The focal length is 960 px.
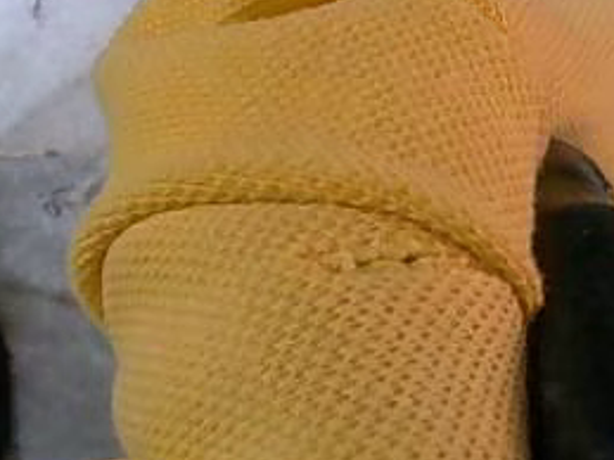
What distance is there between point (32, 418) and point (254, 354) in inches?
27.58

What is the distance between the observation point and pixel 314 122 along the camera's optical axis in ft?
0.212

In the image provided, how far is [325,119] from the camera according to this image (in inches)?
2.55

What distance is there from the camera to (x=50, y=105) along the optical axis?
2.316 ft

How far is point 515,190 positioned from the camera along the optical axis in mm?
66

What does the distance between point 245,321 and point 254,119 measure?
1.5 cm

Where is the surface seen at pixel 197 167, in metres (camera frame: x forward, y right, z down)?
(0.067, -0.008, -0.004)

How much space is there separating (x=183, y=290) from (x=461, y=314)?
1.9 centimetres

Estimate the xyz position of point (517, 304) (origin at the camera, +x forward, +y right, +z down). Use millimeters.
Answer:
(63, 14, 5)

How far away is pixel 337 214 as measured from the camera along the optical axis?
6.1 centimetres

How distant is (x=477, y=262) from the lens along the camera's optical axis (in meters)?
0.062

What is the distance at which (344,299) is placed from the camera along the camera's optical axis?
58mm

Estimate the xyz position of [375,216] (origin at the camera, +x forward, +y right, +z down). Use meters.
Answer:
(0.061, 0.004, -0.001)

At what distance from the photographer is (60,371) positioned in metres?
0.715

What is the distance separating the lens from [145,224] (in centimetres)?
7.1

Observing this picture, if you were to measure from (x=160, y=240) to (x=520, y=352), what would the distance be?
2.6cm

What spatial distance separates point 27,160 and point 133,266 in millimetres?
669
